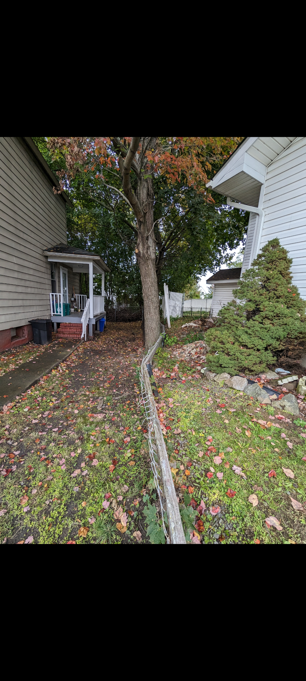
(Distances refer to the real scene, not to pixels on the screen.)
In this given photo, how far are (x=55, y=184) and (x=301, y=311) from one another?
403 inches

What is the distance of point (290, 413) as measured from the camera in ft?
10.9

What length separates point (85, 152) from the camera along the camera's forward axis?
14.8ft

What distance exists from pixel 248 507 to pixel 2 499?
234cm

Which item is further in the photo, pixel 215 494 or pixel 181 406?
pixel 181 406

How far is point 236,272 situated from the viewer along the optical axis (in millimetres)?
13148

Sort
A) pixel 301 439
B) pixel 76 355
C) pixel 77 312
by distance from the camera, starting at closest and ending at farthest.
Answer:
pixel 301 439, pixel 76 355, pixel 77 312

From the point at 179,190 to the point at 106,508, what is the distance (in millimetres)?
10519

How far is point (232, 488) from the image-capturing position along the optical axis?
7.29ft

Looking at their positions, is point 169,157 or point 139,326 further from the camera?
point 139,326

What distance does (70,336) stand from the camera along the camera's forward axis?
8758 millimetres

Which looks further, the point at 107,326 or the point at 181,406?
the point at 107,326

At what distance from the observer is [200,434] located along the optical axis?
298cm

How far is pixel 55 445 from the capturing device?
2914mm

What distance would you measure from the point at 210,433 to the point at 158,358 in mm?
3159

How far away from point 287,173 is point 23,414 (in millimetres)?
6508

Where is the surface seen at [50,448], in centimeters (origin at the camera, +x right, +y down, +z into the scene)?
(-132, 139, 285)

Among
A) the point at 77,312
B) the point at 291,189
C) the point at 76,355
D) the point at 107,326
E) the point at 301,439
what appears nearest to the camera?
the point at 301,439

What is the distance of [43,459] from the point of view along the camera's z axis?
268cm

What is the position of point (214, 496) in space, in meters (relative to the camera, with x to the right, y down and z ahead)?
(0.60, 1.51, 2.15)

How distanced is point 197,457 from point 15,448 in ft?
7.51

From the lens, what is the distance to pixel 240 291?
4363mm

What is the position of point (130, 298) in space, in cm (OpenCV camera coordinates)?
(-176, -329, 1750)
